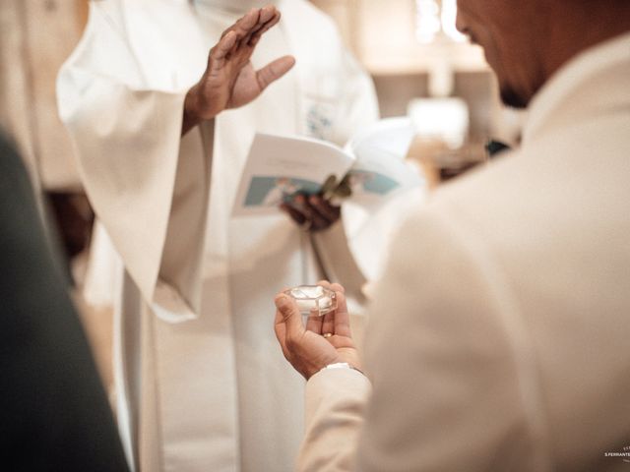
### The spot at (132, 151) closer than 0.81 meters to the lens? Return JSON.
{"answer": false}

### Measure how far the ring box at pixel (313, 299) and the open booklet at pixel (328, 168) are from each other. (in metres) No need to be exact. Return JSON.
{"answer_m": 0.4}

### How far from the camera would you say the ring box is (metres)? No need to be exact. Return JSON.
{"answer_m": 1.1}

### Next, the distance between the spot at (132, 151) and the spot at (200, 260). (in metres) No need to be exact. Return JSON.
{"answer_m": 0.2}

